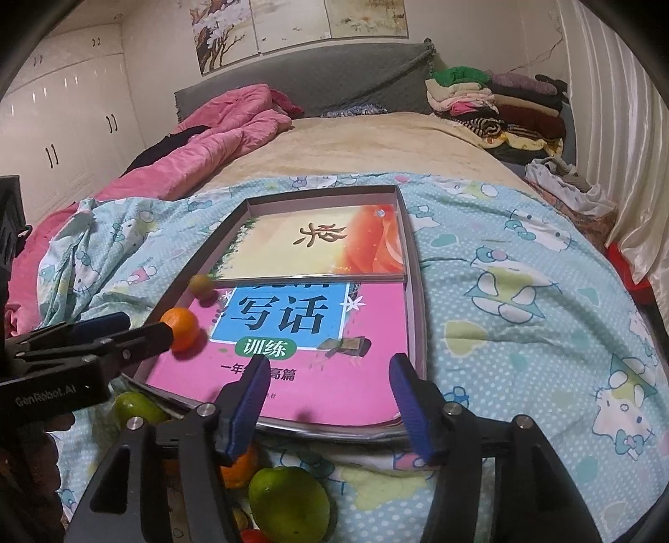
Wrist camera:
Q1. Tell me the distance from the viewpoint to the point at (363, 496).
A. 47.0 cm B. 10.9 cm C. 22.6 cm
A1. B

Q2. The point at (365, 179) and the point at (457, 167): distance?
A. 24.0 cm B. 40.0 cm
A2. A

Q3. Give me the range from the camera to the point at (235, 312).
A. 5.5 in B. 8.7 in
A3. B

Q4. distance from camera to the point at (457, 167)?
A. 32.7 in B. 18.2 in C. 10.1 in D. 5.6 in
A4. B

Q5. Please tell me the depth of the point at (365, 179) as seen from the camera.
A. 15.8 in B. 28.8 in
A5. A

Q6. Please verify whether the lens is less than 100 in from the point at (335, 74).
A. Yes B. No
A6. A

